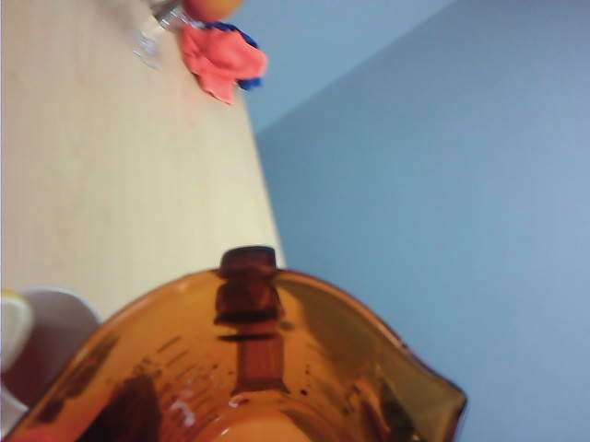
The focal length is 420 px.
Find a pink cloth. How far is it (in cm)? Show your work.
Position in the image: (218, 55)
Opposite edges: (198, 80), (238, 32)
Size in pixels = √((238 − 198)² + (80 − 32)²) = 62 px
True size ≈ 11.8 cm
Distance = focal length × true size / size in pixels = 420 × 11.8 / 62 = 79.9 cm
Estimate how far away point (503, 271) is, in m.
1.555
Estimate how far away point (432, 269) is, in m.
1.691
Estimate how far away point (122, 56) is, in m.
0.612
